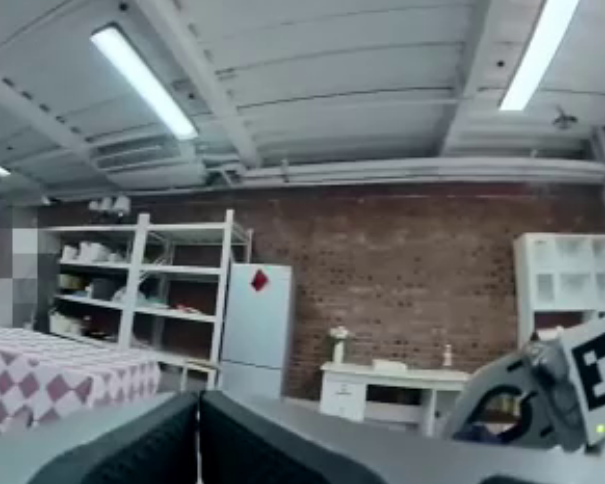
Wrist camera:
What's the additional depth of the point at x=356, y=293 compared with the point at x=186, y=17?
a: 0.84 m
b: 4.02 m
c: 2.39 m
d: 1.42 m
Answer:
d: 1.42 m
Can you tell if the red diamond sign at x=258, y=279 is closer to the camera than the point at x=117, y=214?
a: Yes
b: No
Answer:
a: Yes
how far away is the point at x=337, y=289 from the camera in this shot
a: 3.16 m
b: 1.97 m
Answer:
a: 3.16 m
